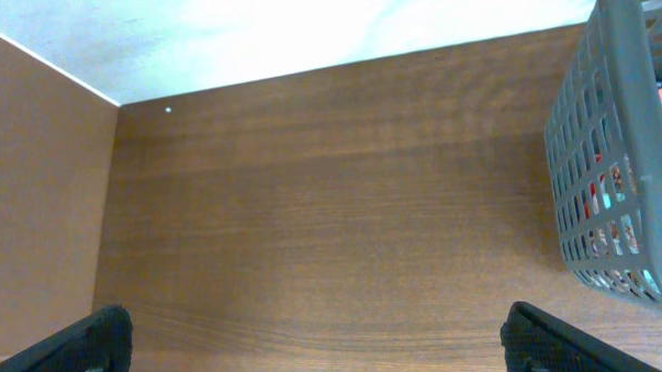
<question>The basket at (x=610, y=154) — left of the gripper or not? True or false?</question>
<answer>false</answer>
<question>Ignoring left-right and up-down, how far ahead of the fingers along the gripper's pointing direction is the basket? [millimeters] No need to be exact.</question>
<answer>136mm</answer>
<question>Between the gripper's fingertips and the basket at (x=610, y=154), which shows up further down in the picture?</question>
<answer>the gripper's fingertips</answer>
